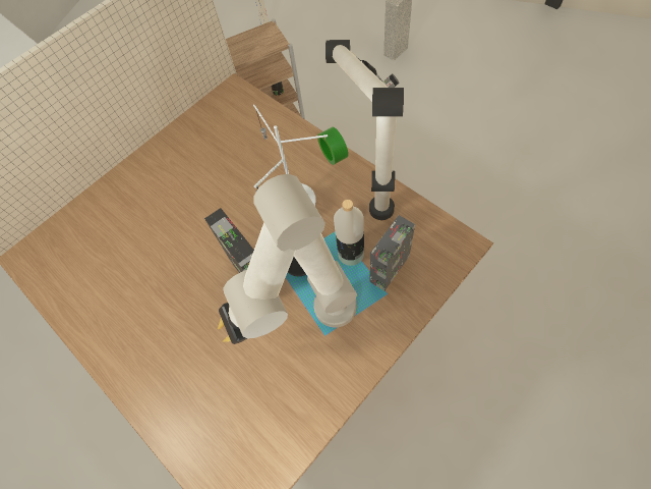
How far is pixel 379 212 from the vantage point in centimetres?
157.4

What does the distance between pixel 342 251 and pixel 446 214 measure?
0.409 m

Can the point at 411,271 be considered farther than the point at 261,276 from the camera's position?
Yes

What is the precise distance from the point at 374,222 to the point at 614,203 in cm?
170.2

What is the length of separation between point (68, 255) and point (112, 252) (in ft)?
0.528

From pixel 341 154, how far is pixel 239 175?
0.517 metres

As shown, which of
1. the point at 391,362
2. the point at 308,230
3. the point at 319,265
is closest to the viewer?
the point at 308,230

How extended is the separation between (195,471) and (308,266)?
699 mm

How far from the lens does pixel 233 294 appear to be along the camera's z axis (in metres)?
0.957

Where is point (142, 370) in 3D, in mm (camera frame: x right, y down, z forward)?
(-566, 389, 1423)

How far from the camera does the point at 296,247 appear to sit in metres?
0.908

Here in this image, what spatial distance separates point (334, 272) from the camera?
1.158 m

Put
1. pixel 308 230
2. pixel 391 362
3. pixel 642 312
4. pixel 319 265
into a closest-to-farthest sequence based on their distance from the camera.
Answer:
pixel 308 230 < pixel 319 265 < pixel 391 362 < pixel 642 312

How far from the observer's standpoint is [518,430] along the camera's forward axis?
2.043 metres

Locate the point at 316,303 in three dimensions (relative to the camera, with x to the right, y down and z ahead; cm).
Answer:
(-2.7, 18.4, 144.0)

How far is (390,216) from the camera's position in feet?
5.215

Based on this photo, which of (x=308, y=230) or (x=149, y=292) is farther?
(x=149, y=292)

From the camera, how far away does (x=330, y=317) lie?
1415 millimetres

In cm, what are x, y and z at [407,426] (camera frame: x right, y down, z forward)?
(37.2, 82.6, 208.7)

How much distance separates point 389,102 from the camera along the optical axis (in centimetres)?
105.9

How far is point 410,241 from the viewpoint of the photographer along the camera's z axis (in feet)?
4.631

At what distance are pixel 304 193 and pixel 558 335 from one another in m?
1.852
